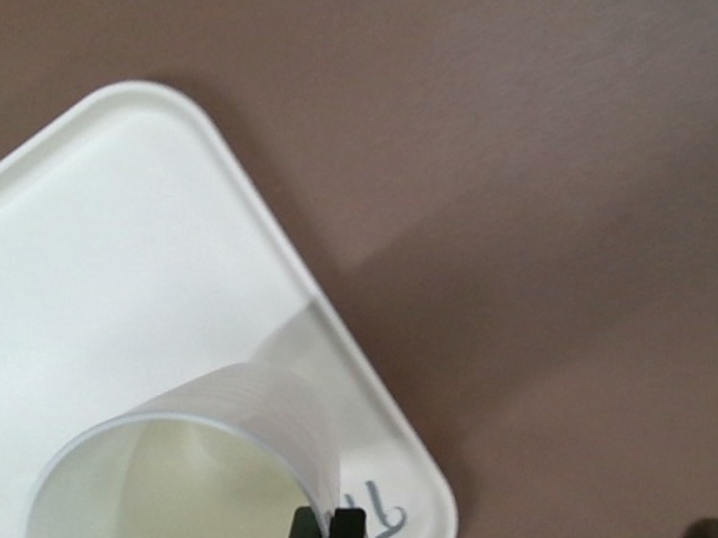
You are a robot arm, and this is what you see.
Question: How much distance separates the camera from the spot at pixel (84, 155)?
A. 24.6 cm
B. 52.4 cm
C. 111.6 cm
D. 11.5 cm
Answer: A

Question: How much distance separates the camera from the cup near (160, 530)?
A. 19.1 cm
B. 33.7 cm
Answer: A

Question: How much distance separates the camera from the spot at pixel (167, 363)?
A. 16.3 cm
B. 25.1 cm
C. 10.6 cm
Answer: B

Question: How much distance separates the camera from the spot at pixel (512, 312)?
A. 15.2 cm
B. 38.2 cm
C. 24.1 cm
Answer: C

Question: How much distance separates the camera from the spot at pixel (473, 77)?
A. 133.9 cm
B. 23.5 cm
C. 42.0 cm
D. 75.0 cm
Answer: B

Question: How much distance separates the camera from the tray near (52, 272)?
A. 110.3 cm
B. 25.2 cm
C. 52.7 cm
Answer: B

